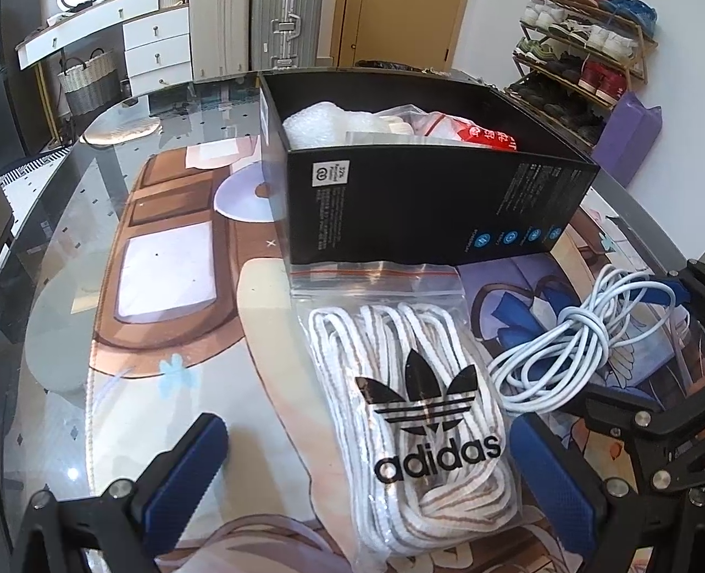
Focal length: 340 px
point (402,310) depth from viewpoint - 13.1cm
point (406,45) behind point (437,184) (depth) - 184.3cm
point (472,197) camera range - 14.4cm
